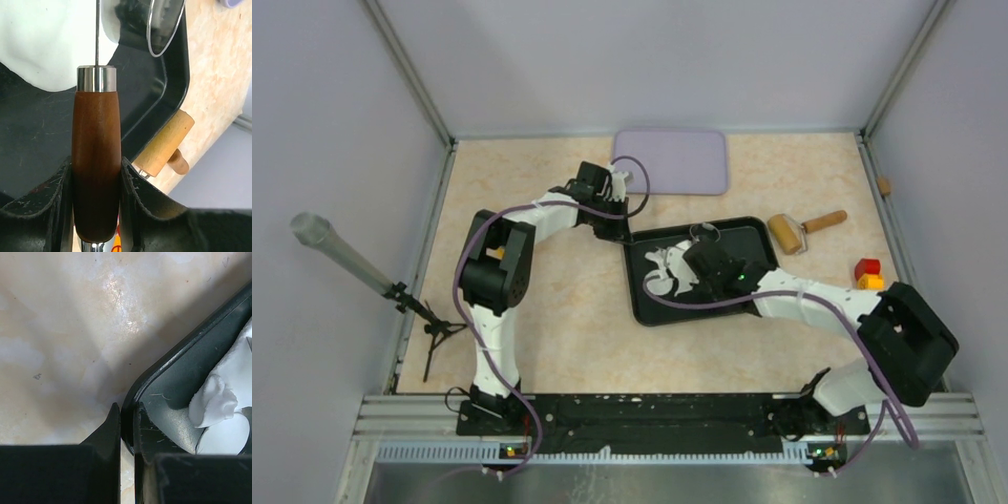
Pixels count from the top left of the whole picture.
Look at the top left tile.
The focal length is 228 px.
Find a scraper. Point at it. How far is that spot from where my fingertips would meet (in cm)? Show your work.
Where the fingertips would meet: pixel (98, 158), depth ≈ 14.9 cm
Scraper: pixel (95, 126), depth ≈ 11.0 cm
Forward = object depth - fingertip depth = 11.0 - 14.9 = -3.9 cm
Right of the fingertips ≈ 0.0 cm
Down from the fingertips ≈ -2.1 cm
Distance = sqrt(forward^2 + right^2 + down^2) = sqrt((-3.9)^2 + 0.0^2 + (-2.1)^2) = 4.4 cm
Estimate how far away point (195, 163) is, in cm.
54.7
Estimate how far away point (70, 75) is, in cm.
17.3
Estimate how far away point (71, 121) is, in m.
0.21
